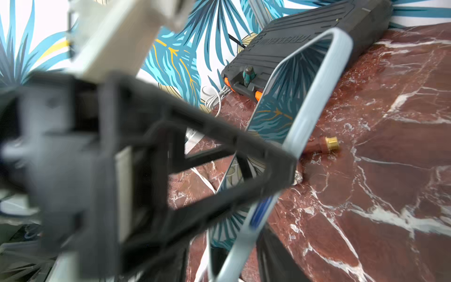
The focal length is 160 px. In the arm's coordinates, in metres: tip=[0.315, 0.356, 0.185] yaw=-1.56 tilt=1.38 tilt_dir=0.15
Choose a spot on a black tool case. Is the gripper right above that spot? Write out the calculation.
Black tool case: pixel (360, 17)
Spot straight below the gripper: (222, 229)
Offset right in the image ~ 0.247 m
Offset up in the image ~ 0.316 m
Image right, in the arm's axes = (cos(yaw), sin(yaw)) = (cos(-1.56), sin(-1.56)) = (0.011, -1.000)
Image up, in the arm's axes = (-sin(yaw), cos(yaw)) = (1.000, 0.011)
Move = offset right * image right + offset up * image up = 0.247 * (0.011, -1.000) + 0.316 * (1.000, 0.011) = (0.319, -0.244) m
Target = tip + move = (0.315, 0.356) + (0.319, -0.244) = (0.634, 0.112) m
Distance to move = sqrt(0.319**2 + (-0.244)**2) = 0.402 m
Lined up (within 0.02 m)? 0.402 >= 0.02, so no
